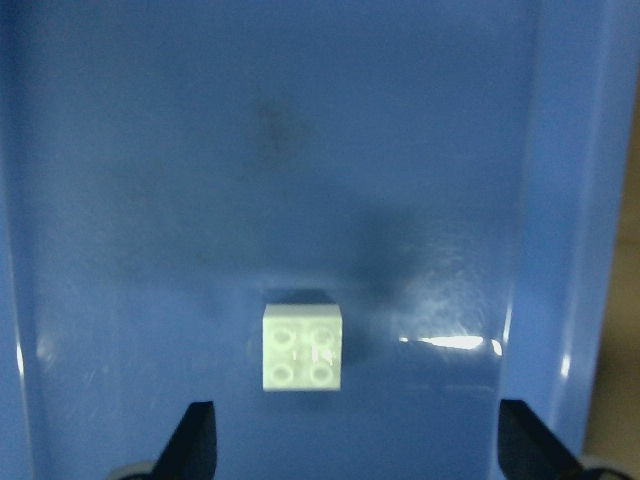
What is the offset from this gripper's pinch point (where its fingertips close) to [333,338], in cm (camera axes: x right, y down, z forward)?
(-0.8, -1.7, 3.4)

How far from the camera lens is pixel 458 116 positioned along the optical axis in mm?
200

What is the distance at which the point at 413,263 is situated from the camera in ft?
0.689

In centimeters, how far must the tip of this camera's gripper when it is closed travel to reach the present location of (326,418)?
6.8

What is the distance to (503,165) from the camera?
0.204m

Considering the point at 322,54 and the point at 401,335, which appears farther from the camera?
the point at 401,335

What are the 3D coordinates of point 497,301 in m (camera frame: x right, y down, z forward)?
(0.081, 0.027, 0.214)

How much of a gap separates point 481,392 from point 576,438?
43mm

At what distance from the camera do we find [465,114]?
20.0 cm

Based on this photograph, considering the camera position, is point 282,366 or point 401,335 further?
point 401,335

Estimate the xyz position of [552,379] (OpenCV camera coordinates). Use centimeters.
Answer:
(9.5, 5.7, 19.2)

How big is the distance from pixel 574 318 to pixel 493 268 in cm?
3.9

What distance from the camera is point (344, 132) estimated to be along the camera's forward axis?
0.200 meters

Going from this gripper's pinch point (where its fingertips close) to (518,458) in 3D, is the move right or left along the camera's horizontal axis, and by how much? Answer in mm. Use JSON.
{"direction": "right", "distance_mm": 43}

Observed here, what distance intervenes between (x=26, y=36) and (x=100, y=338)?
0.433ft

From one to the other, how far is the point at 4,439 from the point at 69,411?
0.087 feet

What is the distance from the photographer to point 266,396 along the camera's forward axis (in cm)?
21.9

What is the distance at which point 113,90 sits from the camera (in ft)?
0.637

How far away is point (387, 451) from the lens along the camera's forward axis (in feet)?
0.739

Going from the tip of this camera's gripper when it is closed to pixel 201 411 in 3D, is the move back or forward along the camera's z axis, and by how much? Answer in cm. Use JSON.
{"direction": "back", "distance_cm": 2.3}

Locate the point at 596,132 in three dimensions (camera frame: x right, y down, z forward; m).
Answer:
(0.102, -0.041, 0.173)

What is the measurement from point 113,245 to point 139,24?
0.094 m

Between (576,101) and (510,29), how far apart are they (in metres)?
0.043

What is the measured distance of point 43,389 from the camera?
0.702 feet
